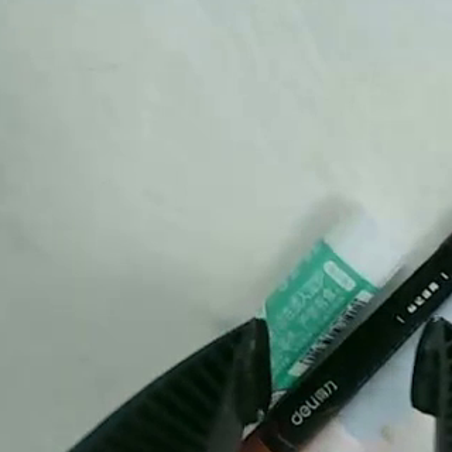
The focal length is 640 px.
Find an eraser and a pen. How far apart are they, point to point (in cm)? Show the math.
Eraser: at (324, 297), depth ≈ 16.5 cm
Pen: at (414, 302), depth ≈ 16.3 cm
Offset in the image plane ≈ 2.3 cm
Depth offset = 16.5 - 16.3 = 0.2 cm
Total distance = sqrt(offset in the image plane^2 + depth offset^2) = sqrt(2.3^2 + 0.2^2) = 2.3 cm
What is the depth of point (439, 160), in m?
0.168
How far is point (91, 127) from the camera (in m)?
0.177
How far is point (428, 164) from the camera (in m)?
0.168
